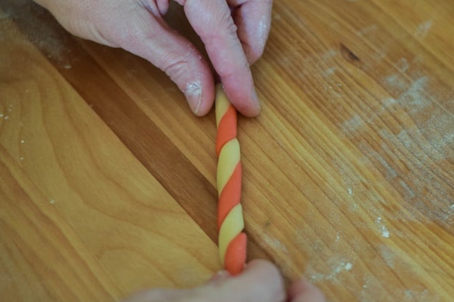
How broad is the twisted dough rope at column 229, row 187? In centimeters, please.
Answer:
1.3 centimeters.
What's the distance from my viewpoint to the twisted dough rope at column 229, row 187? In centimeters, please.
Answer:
48.9 centimeters.
